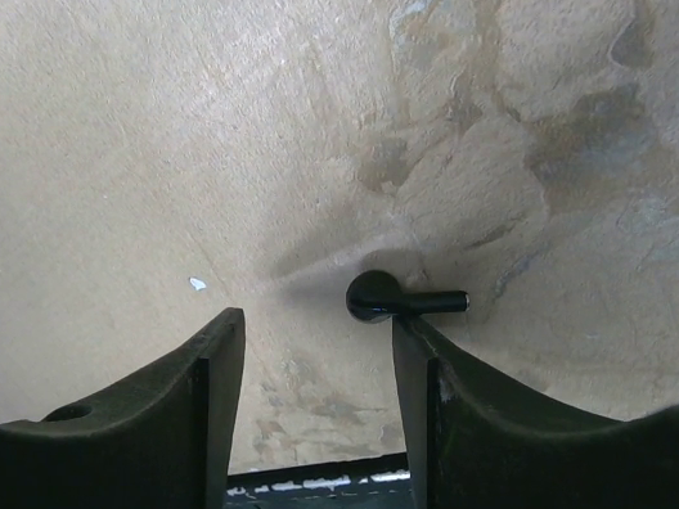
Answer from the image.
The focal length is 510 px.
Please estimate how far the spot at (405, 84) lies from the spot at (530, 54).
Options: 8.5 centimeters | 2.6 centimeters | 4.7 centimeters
2.6 centimeters
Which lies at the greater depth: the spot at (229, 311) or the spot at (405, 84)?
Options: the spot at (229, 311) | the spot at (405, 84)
the spot at (229, 311)
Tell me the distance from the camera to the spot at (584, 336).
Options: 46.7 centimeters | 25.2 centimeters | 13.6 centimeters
13.6 centimeters
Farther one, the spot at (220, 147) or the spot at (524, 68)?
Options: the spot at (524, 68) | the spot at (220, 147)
the spot at (220, 147)
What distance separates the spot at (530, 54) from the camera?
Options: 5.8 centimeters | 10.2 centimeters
10.2 centimeters
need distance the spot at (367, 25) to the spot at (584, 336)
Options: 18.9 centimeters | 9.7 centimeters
9.7 centimeters
